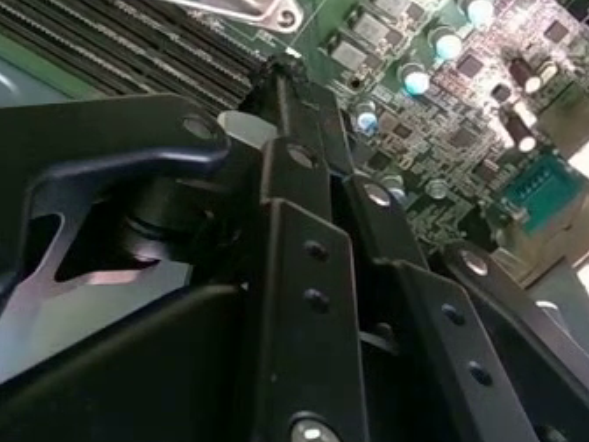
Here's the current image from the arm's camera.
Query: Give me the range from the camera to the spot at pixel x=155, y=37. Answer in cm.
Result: It's roughly 21.3 centimetres from the lens.
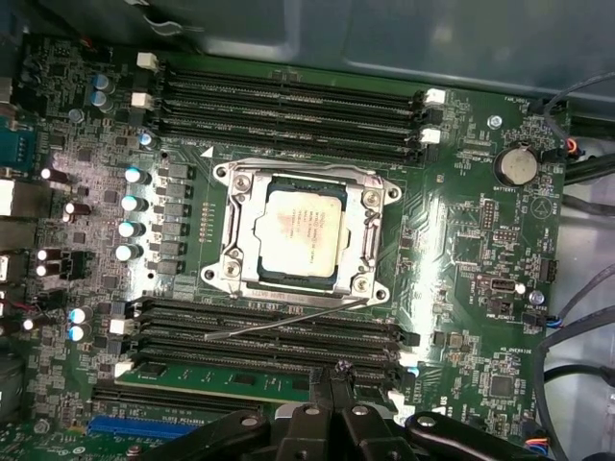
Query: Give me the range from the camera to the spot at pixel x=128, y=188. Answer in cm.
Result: It's roughly 20.8 centimetres from the lens.
